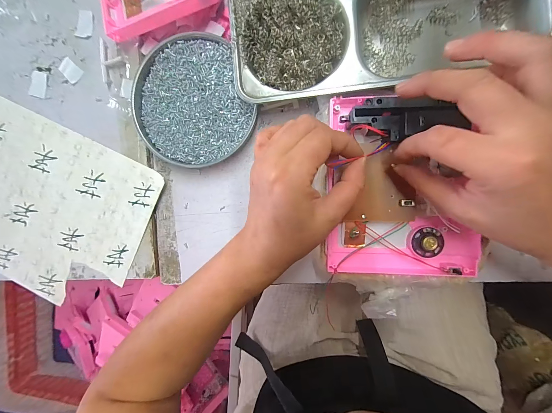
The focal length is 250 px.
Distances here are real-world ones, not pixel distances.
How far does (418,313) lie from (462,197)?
233 mm

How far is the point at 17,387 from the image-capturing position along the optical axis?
2.706 ft

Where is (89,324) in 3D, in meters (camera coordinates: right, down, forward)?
(-0.575, 0.363, 0.781)

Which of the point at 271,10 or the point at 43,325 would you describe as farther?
the point at 43,325

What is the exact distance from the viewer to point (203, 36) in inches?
10.45

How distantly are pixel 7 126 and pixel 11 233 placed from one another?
0.137 metres

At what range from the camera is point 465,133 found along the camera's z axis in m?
0.152

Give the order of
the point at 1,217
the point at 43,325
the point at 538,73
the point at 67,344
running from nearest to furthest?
1. the point at 538,73
2. the point at 1,217
3. the point at 67,344
4. the point at 43,325

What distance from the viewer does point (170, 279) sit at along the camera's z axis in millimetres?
309

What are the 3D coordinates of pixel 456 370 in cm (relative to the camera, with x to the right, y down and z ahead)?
(22.9, 20.8, 32.1)

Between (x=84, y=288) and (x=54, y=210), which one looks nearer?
(x=54, y=210)

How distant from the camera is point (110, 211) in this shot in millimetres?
305

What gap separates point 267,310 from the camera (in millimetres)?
404

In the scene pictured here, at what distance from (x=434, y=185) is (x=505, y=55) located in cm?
8.4

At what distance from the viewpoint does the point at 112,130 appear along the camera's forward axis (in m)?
0.298

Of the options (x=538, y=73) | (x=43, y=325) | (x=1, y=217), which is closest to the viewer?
(x=538, y=73)

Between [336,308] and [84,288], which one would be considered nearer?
[336,308]

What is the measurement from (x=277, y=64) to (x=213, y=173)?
133 mm

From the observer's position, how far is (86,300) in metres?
0.801

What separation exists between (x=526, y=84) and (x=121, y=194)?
364mm

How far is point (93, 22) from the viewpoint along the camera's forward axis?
11.60 inches

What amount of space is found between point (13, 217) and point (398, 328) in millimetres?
532

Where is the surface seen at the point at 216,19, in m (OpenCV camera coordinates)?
(-0.065, -0.204, 0.275)
